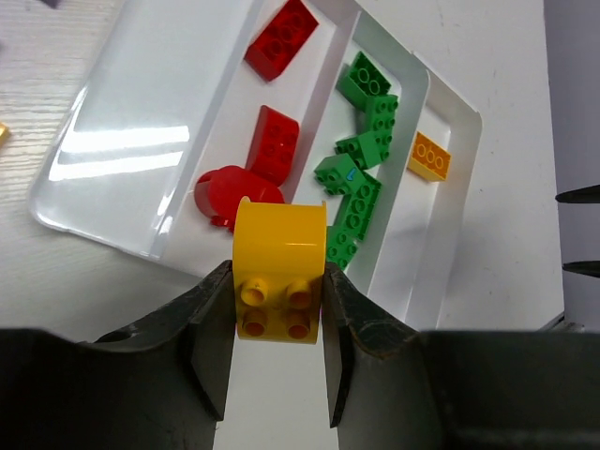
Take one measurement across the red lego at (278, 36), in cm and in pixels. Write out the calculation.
True size: about 3.1 cm
Endpoints: (266, 26), (297, 52)
Apparent size = sqrt((297 - 266)^2 + (52 - 26)^2) = 40 px
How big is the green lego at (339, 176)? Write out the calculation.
True size: about 4.1 cm
Endpoints: (325, 157), (351, 192)
Apparent size = sqrt((351 - 325)^2 + (192 - 157)^2) = 44 px
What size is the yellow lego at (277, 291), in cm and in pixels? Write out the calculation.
True size: about 5.1 cm
Endpoints: (275, 339), (281, 205)
Apparent size = sqrt((281 - 275)^2 + (339 - 205)^2) = 134 px
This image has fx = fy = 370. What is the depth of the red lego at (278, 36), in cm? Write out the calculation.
Distance = focal length * true size / apparent size = 370 * 3.1 / 40 = 28.7 cm
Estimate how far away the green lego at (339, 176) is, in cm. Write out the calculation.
Distance = focal length * true size / apparent size = 370 * 4.1 / 44 = 34.5 cm
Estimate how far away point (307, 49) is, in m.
0.331
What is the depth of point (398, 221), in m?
0.406
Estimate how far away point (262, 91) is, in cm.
30.8
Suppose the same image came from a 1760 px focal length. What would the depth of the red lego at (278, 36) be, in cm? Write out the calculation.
Distance = focal length * true size / apparent size = 1760 * 3.1 / 40 = 136.4 cm
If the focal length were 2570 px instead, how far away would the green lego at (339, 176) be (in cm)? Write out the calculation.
Distance = focal length * true size / apparent size = 2570 * 4.1 / 44 = 239.5 cm
